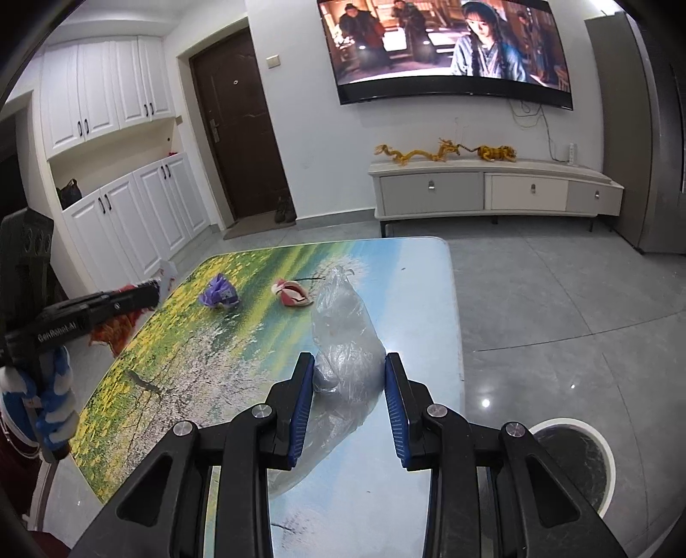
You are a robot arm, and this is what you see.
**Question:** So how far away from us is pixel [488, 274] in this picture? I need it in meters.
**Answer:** 1.083

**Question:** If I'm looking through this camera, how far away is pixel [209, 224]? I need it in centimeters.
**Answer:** 240.8

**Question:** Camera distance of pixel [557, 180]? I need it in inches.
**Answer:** 43.1

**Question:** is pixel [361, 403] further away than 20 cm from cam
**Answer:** nope

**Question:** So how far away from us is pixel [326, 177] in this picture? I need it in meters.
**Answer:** 1.645

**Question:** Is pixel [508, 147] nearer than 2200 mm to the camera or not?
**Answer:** yep

